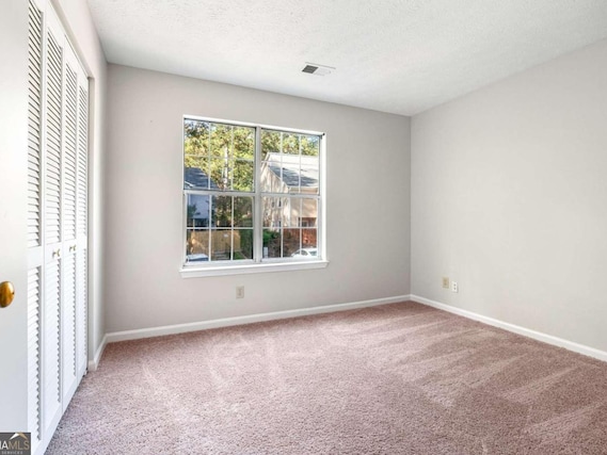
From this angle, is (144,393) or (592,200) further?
(592,200)

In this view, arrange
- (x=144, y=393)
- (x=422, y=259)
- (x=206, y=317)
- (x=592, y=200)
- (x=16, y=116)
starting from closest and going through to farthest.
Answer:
(x=16, y=116)
(x=144, y=393)
(x=592, y=200)
(x=206, y=317)
(x=422, y=259)

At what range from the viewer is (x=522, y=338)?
2.98m

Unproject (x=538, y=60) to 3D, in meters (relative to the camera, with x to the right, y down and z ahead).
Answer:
(2.02, -1.44, 2.82)

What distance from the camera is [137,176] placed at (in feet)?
9.71

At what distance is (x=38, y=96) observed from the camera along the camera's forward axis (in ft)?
4.58

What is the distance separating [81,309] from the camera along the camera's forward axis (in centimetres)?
215

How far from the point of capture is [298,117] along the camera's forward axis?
3651 millimetres

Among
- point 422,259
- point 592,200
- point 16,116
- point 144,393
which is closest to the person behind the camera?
point 16,116

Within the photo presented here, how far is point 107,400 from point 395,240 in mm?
3388

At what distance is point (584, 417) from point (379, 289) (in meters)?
2.42

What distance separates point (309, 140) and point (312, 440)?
120 inches

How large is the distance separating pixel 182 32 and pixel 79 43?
30.1 inches

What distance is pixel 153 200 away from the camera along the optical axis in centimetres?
302

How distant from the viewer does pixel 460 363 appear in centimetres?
247

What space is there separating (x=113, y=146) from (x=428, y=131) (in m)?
3.46

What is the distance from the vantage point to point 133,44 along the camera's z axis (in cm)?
258

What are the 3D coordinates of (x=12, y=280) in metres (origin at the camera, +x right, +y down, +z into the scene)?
(-0.95, 0.17, 1.07)

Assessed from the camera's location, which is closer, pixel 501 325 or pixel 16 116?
pixel 16 116

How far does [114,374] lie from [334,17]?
2.90m

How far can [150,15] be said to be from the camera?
2240 millimetres

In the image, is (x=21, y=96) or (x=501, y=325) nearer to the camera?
(x=21, y=96)

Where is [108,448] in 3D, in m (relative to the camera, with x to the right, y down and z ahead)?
(-0.93, 1.06, 1.57)
